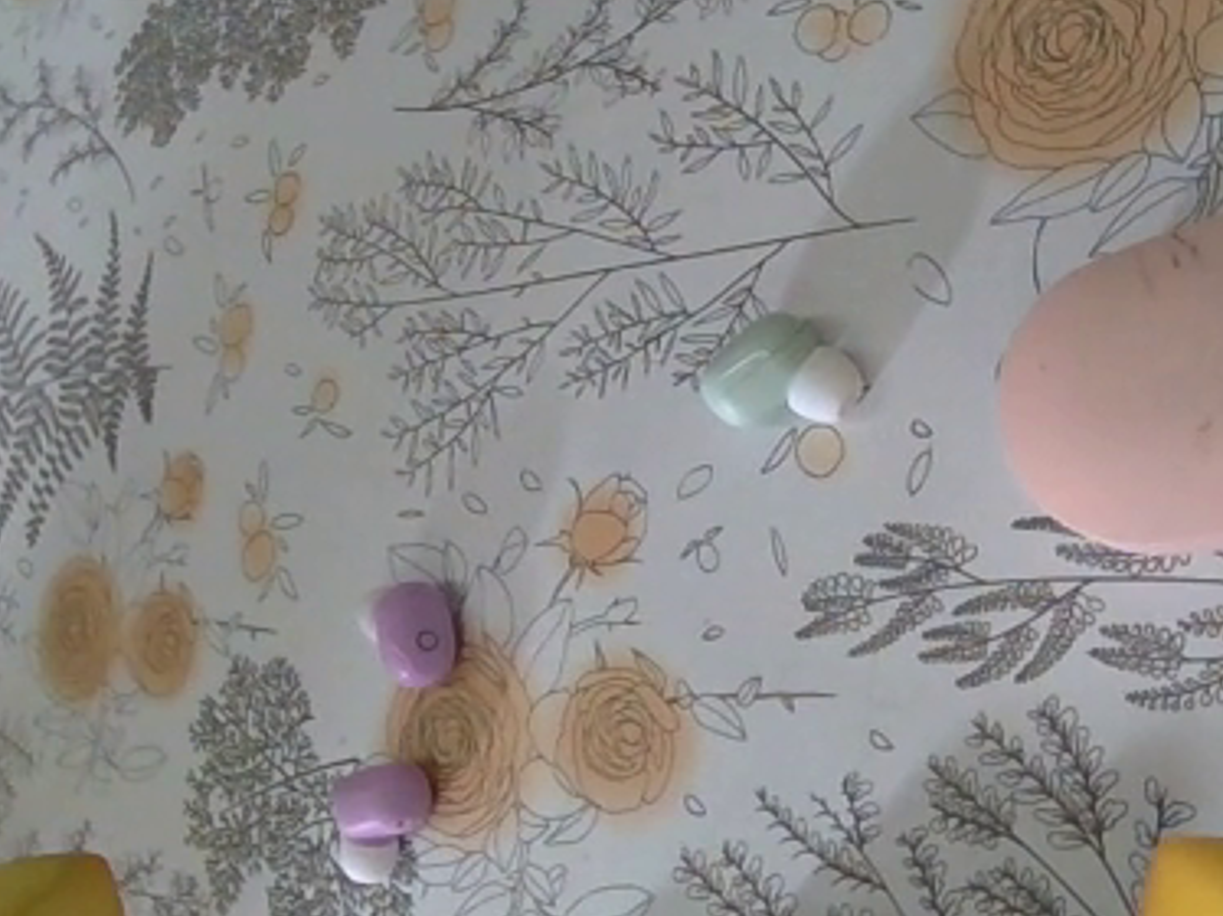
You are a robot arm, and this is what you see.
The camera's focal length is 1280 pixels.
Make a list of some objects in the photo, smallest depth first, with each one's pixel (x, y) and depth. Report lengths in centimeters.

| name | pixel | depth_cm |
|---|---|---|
| small white bead | [828, 384] | 21.2 |
| green glossy bead | [747, 384] | 21.6 |
| purple glossy bead | [384, 799] | 25.3 |
| purple glossy bead | [413, 626] | 25.5 |
| small white bead | [361, 862] | 25.7 |

